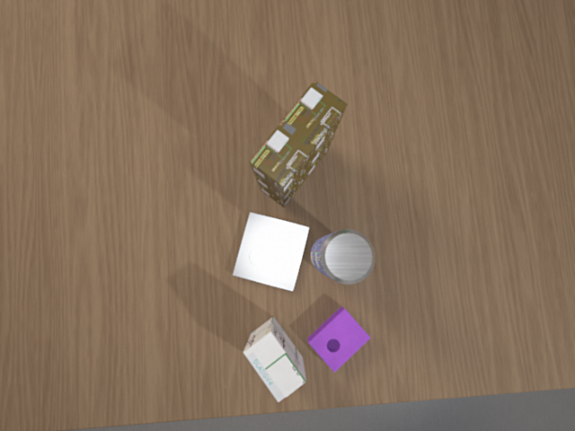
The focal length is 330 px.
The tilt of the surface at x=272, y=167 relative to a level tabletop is 0 deg.
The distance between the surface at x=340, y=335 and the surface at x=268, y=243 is 14.9 centimetres.
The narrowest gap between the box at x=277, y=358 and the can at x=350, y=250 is 8.5 centimetres.
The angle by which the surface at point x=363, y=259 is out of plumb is 90 deg.
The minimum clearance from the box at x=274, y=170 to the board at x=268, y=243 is 1.8 centimetres.
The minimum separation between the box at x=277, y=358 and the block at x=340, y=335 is 1.9 centimetres.
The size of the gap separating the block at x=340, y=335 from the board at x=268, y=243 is 5.9 centimetres.
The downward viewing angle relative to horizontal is 84 deg.
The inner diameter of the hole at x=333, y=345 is 1.7 centimetres.
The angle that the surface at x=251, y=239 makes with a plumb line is 90 deg.
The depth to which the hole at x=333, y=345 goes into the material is 1.5 centimetres.
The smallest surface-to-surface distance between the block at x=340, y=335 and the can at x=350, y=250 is 4.3 centimetres.
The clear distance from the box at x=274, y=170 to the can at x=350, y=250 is 6.4 centimetres.
